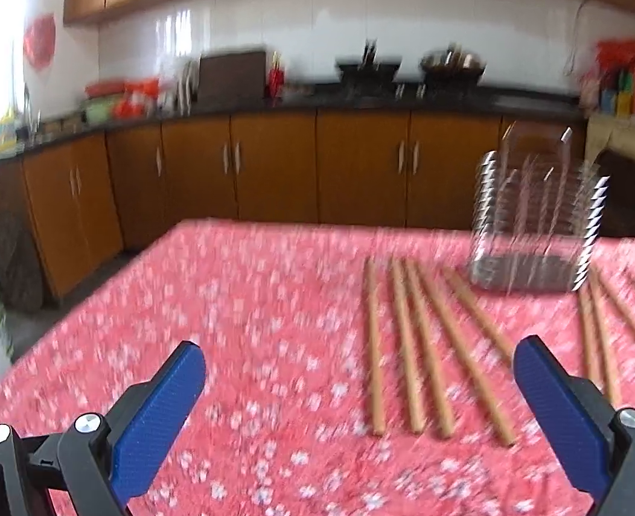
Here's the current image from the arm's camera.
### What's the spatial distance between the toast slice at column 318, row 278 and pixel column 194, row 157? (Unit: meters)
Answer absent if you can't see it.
absent

### how much further is pixel column 446, row 171 than pixel column 357, row 480 from the cam
(Unit: meters)
1.23 metres

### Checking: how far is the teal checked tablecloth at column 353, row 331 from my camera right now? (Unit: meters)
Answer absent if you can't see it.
absent

### does the counter at column 253, row 477 sit further than 0.35 metres away from the lens
Answer absent if you can't see it.
no

